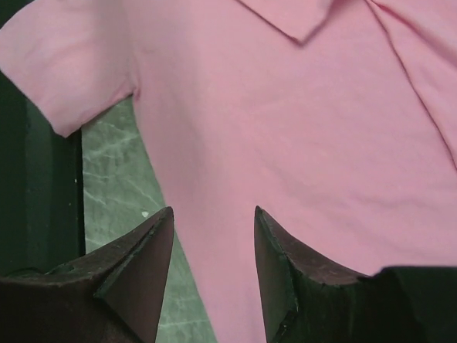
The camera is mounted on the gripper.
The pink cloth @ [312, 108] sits 20.5 cm from the gripper's fingertips.
